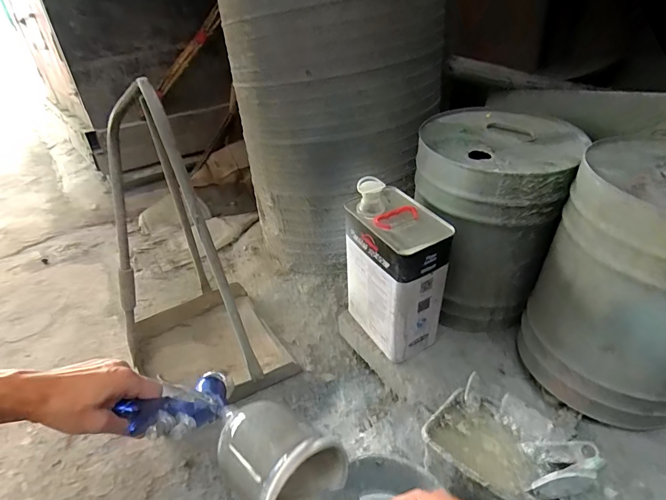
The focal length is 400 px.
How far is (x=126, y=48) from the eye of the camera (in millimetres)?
1212

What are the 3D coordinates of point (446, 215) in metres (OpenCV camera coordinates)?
(0.180, -0.055, 0.639)

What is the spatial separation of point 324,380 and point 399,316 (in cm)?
23.4

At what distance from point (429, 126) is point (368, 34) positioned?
0.638 ft

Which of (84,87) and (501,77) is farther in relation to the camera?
(84,87)

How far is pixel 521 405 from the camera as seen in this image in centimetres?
48.1

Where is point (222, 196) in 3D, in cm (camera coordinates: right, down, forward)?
(-40.3, -19.5, 146.2)

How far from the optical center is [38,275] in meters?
1.16

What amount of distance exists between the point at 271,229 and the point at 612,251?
2.344ft

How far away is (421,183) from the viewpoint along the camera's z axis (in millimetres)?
662

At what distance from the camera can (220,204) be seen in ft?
4.83

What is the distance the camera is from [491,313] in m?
0.72

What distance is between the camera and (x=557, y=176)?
0.55m

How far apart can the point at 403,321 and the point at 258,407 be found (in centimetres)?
30.6

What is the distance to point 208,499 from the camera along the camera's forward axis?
603mm

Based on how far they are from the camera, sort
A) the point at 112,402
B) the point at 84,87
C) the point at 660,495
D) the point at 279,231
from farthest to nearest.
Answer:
the point at 84,87 → the point at 279,231 → the point at 660,495 → the point at 112,402

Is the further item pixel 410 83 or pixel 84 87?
pixel 84 87

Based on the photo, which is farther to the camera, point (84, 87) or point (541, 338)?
point (84, 87)

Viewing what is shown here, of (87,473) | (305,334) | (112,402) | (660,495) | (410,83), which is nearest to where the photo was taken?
(112,402)

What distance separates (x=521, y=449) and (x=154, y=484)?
0.54 m

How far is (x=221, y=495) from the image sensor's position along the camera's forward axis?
23.87 inches

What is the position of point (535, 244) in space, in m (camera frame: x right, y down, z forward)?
(0.319, -0.009, 0.631)

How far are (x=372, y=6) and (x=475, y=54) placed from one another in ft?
1.65
